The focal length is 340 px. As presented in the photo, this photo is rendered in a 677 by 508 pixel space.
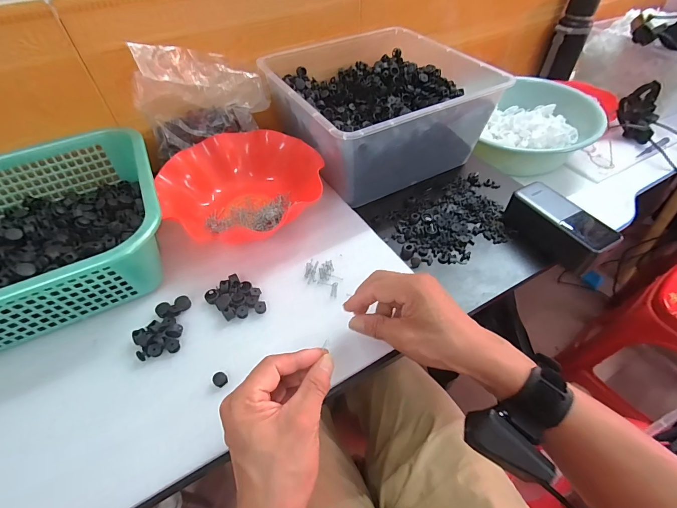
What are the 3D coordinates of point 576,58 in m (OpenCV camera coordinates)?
(0.627, -0.515, 0.896)

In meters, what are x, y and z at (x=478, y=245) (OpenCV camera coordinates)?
(0.194, -0.011, 0.471)

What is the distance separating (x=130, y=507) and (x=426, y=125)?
0.52 metres

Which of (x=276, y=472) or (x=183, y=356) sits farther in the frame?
(x=183, y=356)

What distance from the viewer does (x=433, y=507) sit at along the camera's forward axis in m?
0.41

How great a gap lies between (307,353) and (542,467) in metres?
0.21

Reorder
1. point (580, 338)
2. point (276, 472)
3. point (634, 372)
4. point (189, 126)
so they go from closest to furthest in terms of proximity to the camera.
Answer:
point (276, 472) → point (189, 126) → point (580, 338) → point (634, 372)

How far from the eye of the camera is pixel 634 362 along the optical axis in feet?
3.77

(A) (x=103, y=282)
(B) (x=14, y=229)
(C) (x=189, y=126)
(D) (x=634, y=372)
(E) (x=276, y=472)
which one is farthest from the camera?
(D) (x=634, y=372)

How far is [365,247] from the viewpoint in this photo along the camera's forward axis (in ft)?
1.52

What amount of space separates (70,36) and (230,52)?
218mm

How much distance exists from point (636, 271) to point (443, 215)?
1.01 m

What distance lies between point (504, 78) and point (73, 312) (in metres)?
0.64

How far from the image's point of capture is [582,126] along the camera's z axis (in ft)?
2.34

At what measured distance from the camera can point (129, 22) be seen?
480 mm

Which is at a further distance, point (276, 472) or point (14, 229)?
point (14, 229)

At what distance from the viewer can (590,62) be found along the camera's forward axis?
0.91 m

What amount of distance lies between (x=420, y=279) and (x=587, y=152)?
2.346 ft

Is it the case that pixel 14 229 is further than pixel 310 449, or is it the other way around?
pixel 14 229

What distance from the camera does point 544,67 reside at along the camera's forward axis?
0.92 m

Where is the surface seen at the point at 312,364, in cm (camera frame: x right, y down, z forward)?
(-2.2, 9.3, 28.6)

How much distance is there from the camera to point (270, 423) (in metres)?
0.25

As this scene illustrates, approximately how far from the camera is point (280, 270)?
0.44m
